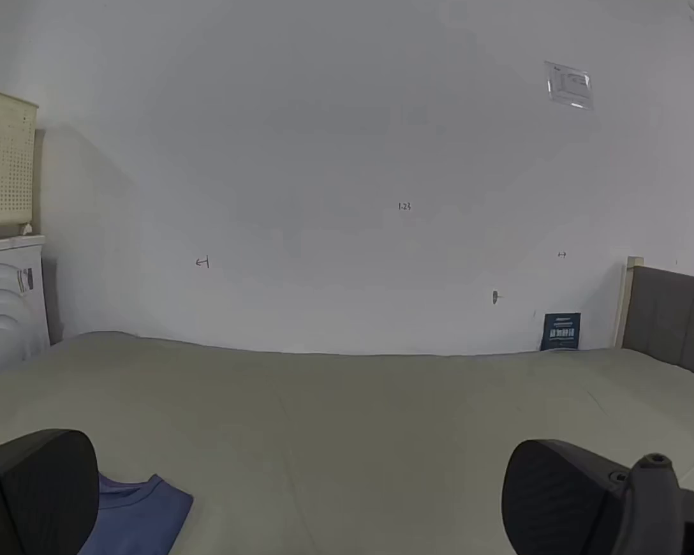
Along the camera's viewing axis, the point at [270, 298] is 44 in out.
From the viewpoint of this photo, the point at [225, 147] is 41 in away.
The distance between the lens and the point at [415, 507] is 18 in.
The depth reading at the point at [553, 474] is 3 in.
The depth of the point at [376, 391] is 33 in.
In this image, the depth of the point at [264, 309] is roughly 44 in.
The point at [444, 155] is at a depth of 43 in.
